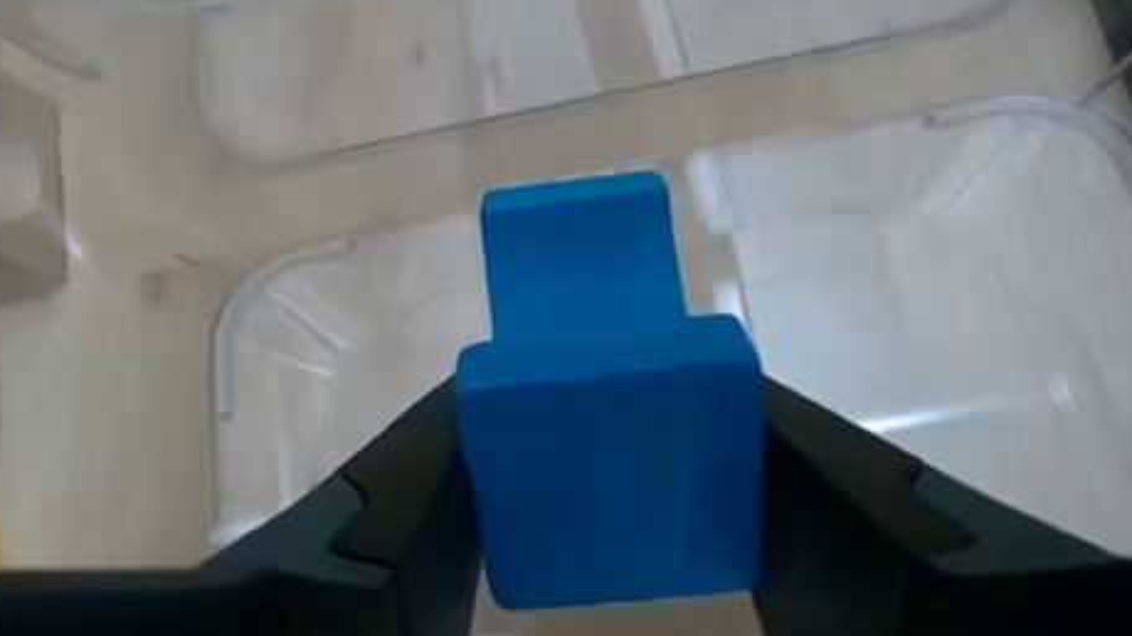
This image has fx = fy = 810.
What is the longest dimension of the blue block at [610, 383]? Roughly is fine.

It measures roughly 5 cm.

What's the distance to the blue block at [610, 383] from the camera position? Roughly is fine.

That's 8 cm.

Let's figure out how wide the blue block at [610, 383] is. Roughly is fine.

Close to 3 cm.

